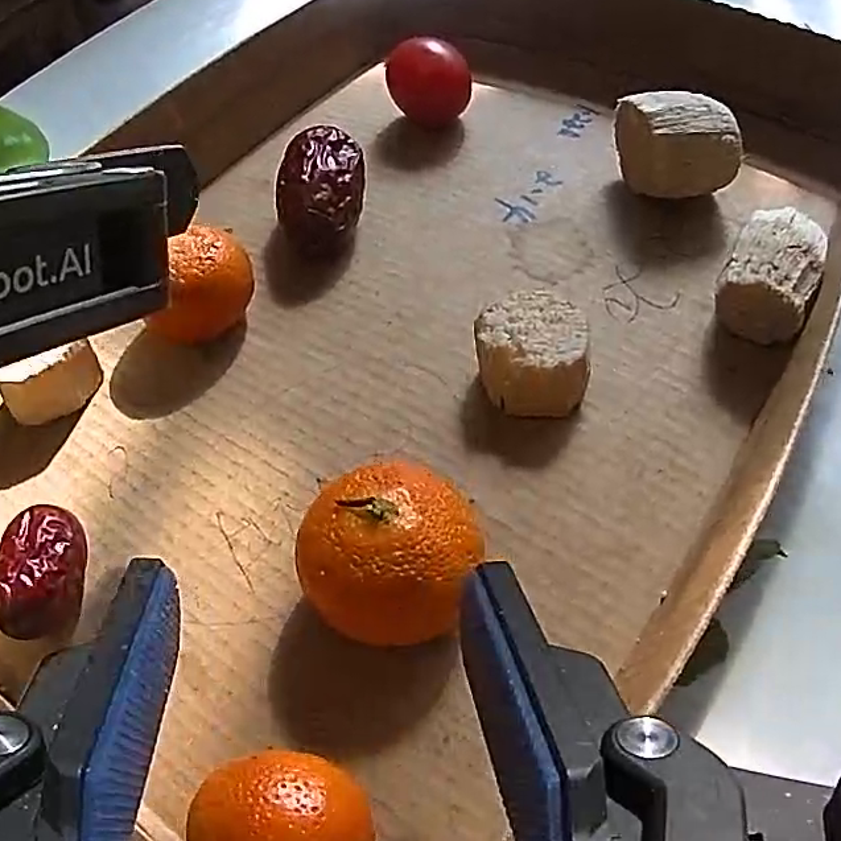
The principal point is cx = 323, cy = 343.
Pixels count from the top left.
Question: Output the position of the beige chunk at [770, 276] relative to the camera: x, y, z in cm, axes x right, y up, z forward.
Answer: (10.9, 2.2, 17.2)

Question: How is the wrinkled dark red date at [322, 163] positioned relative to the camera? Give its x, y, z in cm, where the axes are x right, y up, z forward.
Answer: (0.3, 6.0, 22.9)

